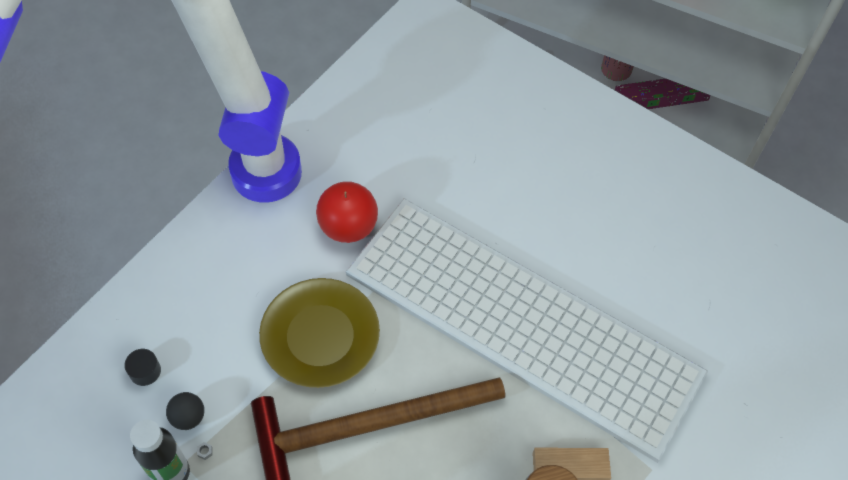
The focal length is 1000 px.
**Question:** how far is it the cap located at (x=142, y=367) to the spot at (x=108, y=379)
Use m. Just the number.
**Answer:** 0.05

**Question:** Not the pixel distance, the real one: how far is the ball located at (x=185, y=411) from the spot at (x=582, y=300) (m)? Just the number.
**Answer:** 0.49

**Question:** What depth does the camera see the bottle located at (x=158, y=452) at (m)? Just the number.
**Answer:** 1.02

**Question:** Is the ball located at (x=185, y=411) less than 0.5m out from the lens? (yes/no)
**Answer:** no

**Question:** Of the spot at (x=525, y=282) and the spot at (x=206, y=110), which has the smaller depth?
**Answer:** spot at (x=525, y=282)

